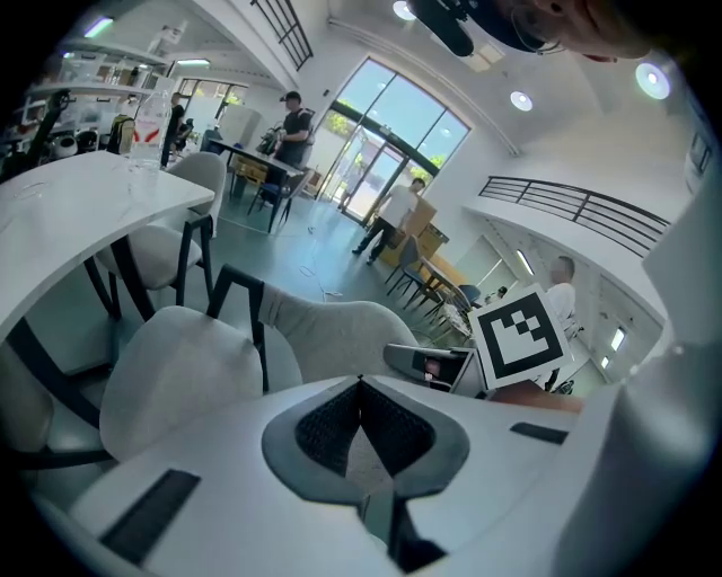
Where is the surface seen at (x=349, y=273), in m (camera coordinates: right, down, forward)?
(-0.150, -0.213, 2.218)

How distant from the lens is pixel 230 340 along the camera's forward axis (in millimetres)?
397

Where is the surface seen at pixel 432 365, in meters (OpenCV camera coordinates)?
(0.066, 0.070, 0.142)

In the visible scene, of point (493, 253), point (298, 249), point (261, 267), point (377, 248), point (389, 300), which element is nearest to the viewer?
point (261, 267)

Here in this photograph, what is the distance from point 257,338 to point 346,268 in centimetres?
184.0

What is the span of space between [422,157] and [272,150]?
4.006 m

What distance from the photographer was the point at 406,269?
2.217 metres

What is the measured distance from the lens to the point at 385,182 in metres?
4.409

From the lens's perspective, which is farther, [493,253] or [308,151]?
[493,253]

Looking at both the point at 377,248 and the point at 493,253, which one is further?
the point at 493,253

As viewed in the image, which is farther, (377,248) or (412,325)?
(377,248)

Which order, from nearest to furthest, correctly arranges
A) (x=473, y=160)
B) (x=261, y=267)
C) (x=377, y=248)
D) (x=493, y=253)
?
(x=261, y=267), (x=377, y=248), (x=473, y=160), (x=493, y=253)

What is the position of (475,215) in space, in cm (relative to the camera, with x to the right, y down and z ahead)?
(346.1, -222.6, 431.9)

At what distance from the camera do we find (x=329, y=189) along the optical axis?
456.4 centimetres

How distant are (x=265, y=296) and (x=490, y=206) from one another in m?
4.949

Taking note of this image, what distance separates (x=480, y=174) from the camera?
12.254 ft

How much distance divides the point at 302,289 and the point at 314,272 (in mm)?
356

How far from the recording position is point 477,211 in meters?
3.684

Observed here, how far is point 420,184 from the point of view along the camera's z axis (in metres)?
2.301

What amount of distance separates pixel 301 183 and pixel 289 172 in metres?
0.221

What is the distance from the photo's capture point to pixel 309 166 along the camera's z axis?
411.2 centimetres

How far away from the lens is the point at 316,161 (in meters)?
4.066

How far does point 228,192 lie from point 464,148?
569.3 cm
